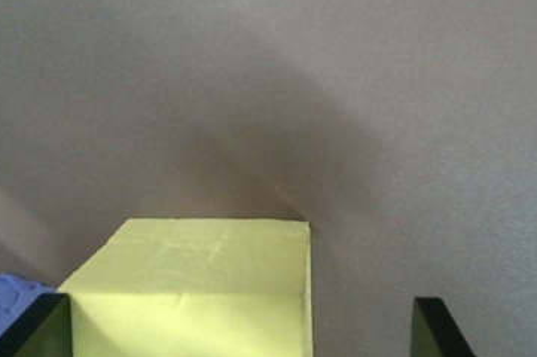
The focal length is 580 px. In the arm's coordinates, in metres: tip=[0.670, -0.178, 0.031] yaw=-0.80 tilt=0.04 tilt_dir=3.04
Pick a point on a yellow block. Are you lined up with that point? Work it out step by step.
Yellow block: at (194, 307)
Spot straight below the gripper: (243, 327)
Offset right in the picture ≈ -0.009 m
Offset up in the picture ≈ 0.017 m
Picture right, in the arm's axes = (cos(yaw), sin(yaw)) = (cos(-0.80), sin(-0.80)) = (0.697, -0.717)
Picture up, in the arm's axes = (-sin(yaw), cos(yaw)) = (0.717, 0.697)
Move = offset right · picture right + offset up · picture up = -0.009 · (0.697, -0.717) + 0.017 · (0.717, 0.697) = (0.006, 0.018) m
New position = tip + move = (0.670, -0.178) + (0.006, 0.018) = (0.676, -0.160) m
Distance to move = √(0.006² + 0.018²) = 0.019 m
Lined up (within 0.02 m)? 0.019 < 0.02, so yes
